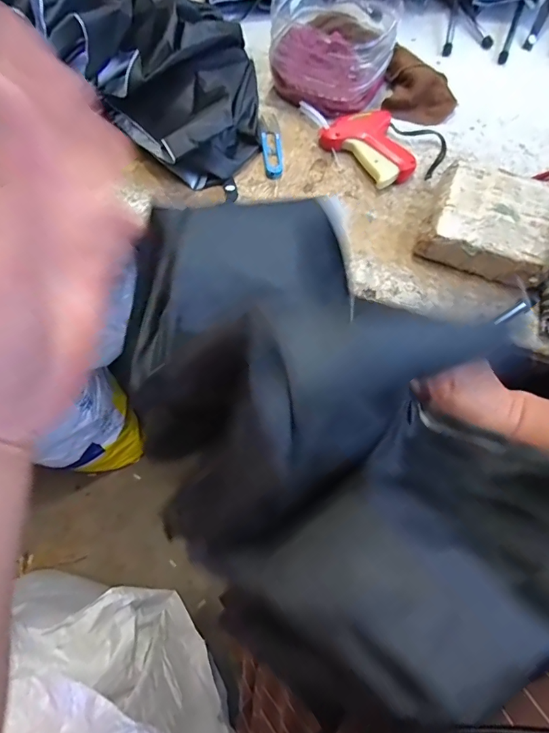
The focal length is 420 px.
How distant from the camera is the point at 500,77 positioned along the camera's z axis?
64.2 centimetres

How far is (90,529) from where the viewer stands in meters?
1.164

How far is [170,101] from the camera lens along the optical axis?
0.533 metres

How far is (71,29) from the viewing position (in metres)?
0.468

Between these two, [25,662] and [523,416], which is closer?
[523,416]

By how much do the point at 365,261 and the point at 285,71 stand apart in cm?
30.7

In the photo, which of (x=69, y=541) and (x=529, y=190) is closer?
(x=529, y=190)

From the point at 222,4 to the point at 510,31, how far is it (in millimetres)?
467

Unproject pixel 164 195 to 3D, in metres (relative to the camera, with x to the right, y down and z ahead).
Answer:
(-0.144, -0.223, 0.545)

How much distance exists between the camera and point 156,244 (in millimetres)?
240

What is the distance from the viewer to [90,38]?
458mm

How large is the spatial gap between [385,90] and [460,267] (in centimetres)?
32.9

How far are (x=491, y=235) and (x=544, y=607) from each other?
404 millimetres

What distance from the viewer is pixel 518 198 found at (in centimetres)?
47.8

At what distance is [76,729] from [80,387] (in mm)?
588

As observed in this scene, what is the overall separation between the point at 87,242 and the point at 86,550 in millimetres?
1167

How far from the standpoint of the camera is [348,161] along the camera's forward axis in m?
0.565

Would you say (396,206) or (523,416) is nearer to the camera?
(523,416)

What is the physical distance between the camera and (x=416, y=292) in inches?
19.09

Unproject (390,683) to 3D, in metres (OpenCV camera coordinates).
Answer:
(0.040, 0.111, 0.147)

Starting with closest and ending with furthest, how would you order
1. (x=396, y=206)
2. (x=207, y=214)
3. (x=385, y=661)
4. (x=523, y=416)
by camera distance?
1. (x=385, y=661)
2. (x=207, y=214)
3. (x=523, y=416)
4. (x=396, y=206)

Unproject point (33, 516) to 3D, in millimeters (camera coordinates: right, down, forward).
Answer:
(-647, 403, 1124)

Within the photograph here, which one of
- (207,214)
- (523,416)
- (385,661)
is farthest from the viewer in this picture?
(523,416)
